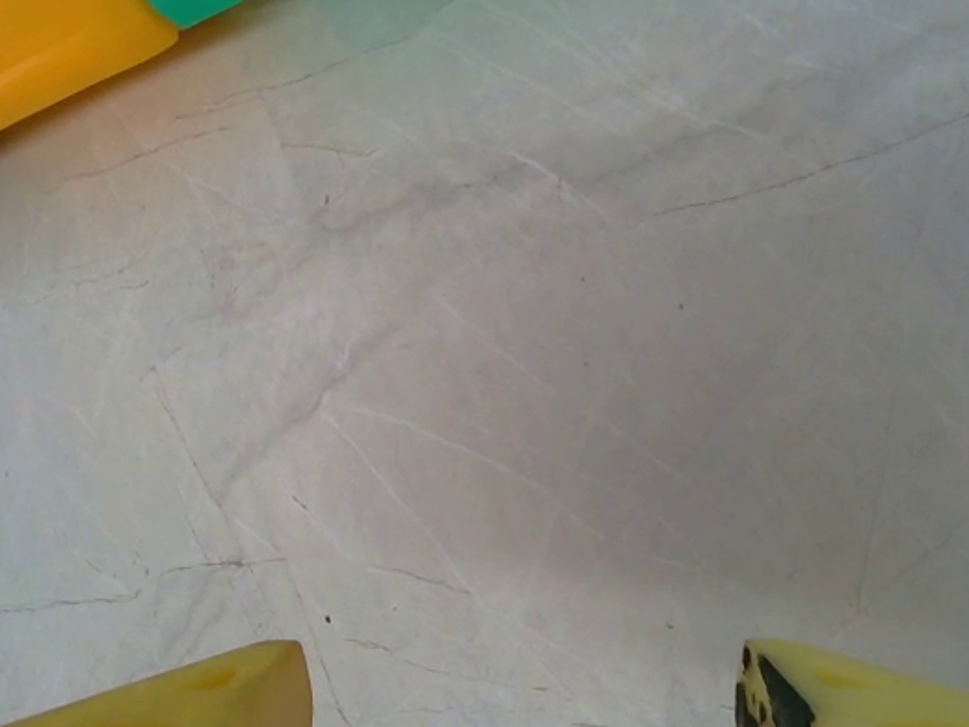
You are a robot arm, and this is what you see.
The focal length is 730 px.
planar fingertip move to the orange bin at pixel [25, 30]: left: 11.1 centimetres, up: 7.6 centimetres
remaining stroke from the gripper tips to the orange bin at pixel [25, 30]: 11.4 centimetres
